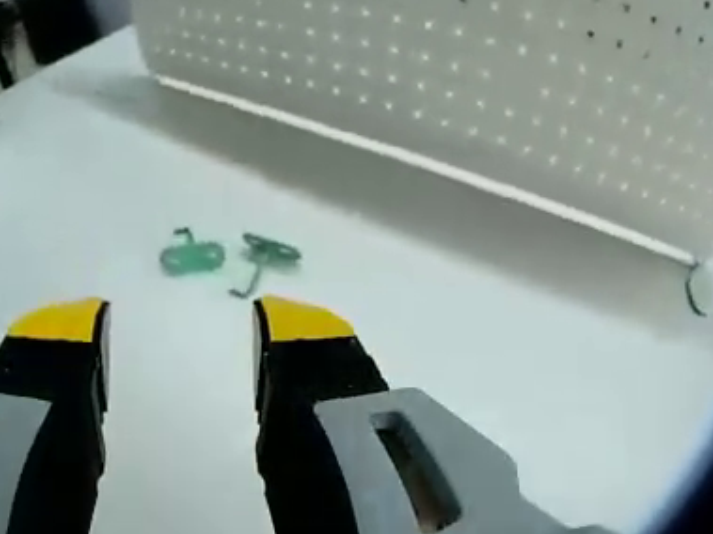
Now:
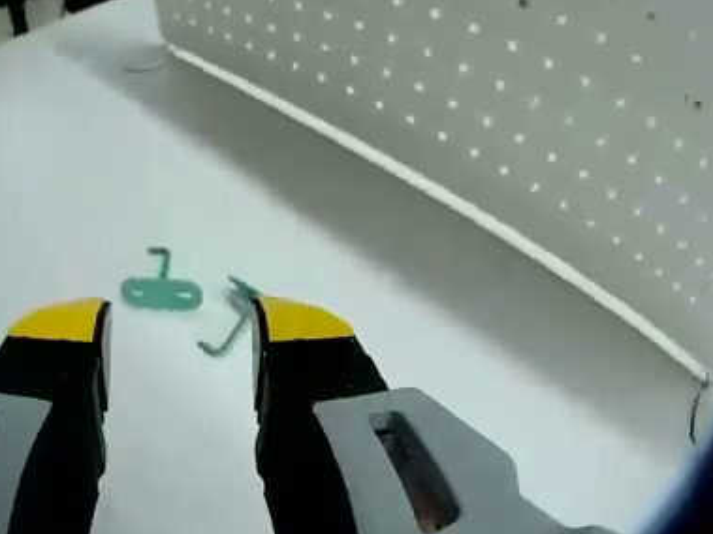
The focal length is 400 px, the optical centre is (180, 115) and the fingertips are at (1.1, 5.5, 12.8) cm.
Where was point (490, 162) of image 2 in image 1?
[470, 133]
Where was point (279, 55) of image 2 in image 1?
[258, 70]
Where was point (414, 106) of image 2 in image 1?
[392, 95]
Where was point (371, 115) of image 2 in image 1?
[357, 109]
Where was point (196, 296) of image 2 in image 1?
[220, 255]
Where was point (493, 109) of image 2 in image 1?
[460, 87]
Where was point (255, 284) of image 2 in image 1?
[269, 237]
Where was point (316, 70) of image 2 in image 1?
[293, 77]
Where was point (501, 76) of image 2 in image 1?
[463, 60]
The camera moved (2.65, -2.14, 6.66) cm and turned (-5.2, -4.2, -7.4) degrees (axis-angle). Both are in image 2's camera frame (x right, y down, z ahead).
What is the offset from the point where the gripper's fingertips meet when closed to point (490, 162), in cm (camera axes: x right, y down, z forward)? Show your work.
Same point in image 1: (470, 133)
Lens distortion: too large to triangulate
Estimated depth: about 19.5 cm
Right of the camera: about 19.5 cm
Down from the camera: about 3.0 cm
From the fingertips = (right, down, depth) - fingertips = (19.5, 3.0, 19.5) - (1.1, 5.5, 12.8) = (18.4, -2.5, 6.7) cm
Between the fingers? no
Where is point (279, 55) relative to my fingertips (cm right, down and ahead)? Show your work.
Same point in image 1: (258, 70)
Lens distortion: too large to triangulate
Estimated depth: about 31.5 cm
Right of the camera: about 8.1 cm
Down from the camera: about -4.9 cm
From the fingertips = (right, down, depth) - fingertips = (8.1, -4.9, 31.5) - (1.1, 5.5, 12.8) = (7.0, -10.4, 18.7) cm
Between the fingers? no
